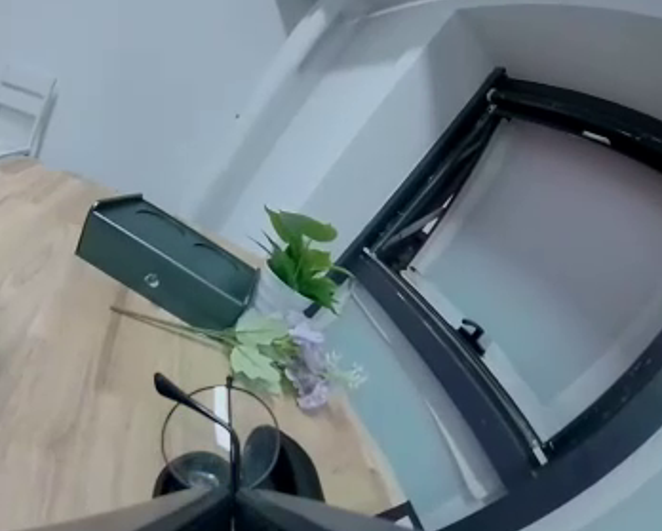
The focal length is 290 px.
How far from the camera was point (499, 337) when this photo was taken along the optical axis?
84.6 centimetres

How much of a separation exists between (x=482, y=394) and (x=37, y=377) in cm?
79.5

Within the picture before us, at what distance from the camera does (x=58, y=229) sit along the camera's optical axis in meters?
0.312

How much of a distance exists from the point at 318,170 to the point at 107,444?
999 mm

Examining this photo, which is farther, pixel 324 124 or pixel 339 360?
pixel 324 124

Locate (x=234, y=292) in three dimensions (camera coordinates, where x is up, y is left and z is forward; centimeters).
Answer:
(-3.2, 12.5, 36.7)

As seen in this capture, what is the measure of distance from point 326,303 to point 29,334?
16.00 inches

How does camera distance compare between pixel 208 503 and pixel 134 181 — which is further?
pixel 134 181

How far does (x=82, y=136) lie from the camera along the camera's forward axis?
128.6 centimetres

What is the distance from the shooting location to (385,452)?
0.736 meters

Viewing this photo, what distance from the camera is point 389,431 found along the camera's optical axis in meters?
0.764

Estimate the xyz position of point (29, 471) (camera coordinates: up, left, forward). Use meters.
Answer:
(-0.122, 0.189, 0.084)

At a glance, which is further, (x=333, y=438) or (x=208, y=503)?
(x=333, y=438)

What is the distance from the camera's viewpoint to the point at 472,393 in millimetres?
640

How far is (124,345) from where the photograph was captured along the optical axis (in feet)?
0.783

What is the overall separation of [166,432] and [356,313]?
90.5cm

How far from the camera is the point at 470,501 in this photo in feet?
1.718

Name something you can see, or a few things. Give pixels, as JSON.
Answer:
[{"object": "open black glasses case", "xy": [297, 469]}]
